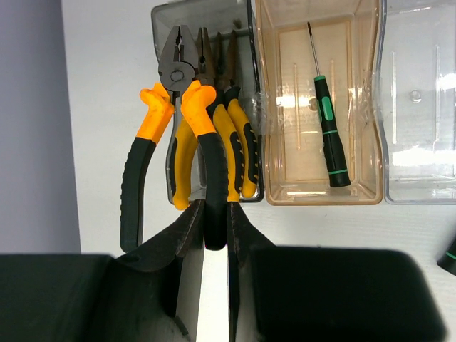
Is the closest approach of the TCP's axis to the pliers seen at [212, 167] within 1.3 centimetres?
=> No.
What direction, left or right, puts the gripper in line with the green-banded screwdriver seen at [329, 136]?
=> right
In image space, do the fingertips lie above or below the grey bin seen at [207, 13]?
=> Below.
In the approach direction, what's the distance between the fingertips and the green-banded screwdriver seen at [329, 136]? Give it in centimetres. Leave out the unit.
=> 10
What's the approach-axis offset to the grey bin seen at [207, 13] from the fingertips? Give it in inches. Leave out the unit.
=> 7
